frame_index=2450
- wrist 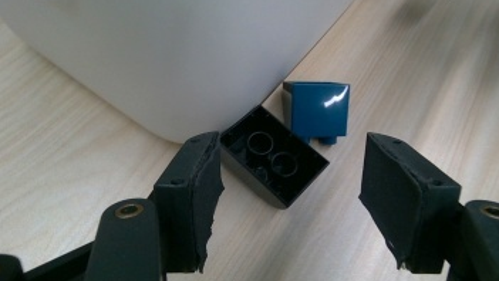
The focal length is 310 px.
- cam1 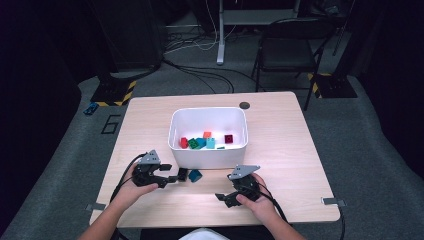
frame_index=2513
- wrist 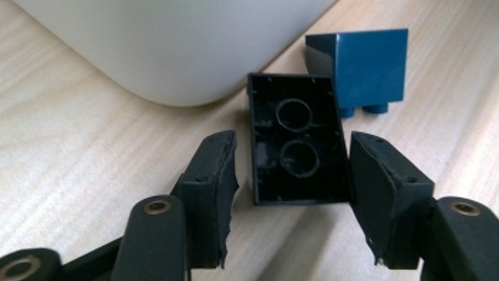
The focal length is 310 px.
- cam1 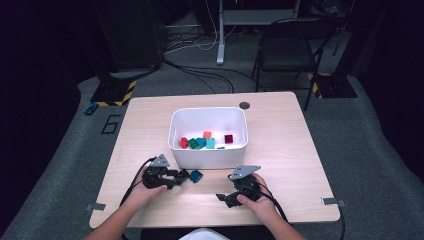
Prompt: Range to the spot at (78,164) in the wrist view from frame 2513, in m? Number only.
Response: 0.116

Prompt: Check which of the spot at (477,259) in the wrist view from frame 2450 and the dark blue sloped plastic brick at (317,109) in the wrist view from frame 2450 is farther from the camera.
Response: dark blue sloped plastic brick at (317,109) in the wrist view from frame 2450

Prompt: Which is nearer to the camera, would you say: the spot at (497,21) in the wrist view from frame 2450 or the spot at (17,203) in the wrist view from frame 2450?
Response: spot at (17,203) in the wrist view from frame 2450

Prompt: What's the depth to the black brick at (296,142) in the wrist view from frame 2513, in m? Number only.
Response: 0.085

